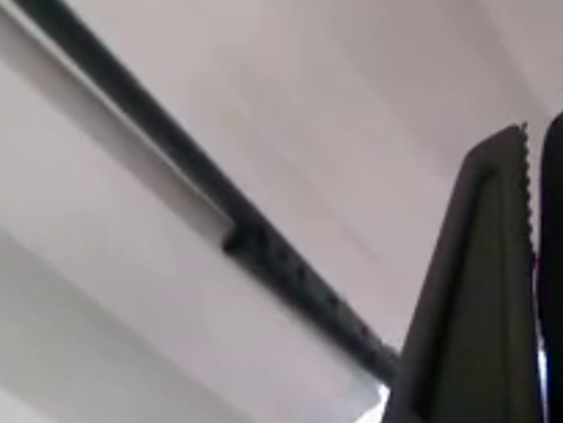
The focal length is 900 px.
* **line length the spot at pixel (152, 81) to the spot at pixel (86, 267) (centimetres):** 25
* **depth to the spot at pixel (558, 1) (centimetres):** 103
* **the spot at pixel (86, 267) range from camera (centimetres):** 111
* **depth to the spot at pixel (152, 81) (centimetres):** 99
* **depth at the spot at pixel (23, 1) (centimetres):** 51
